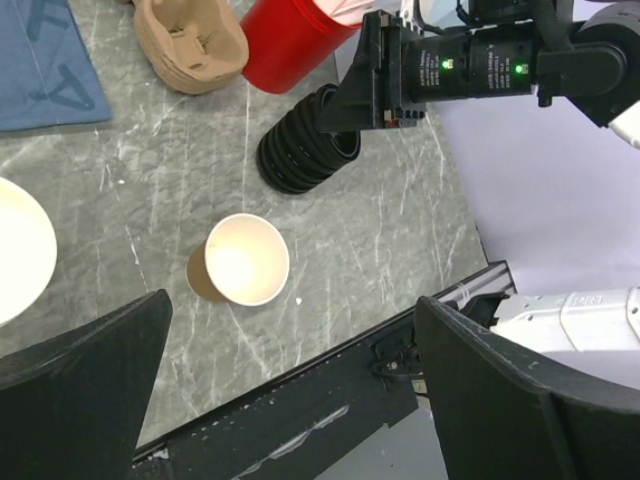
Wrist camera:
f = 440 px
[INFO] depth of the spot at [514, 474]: 8 cm
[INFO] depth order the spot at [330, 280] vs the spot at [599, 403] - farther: the spot at [330, 280]
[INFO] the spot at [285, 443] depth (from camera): 49 cm
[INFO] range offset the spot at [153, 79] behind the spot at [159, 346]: 35 cm
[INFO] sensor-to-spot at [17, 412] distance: 7 cm
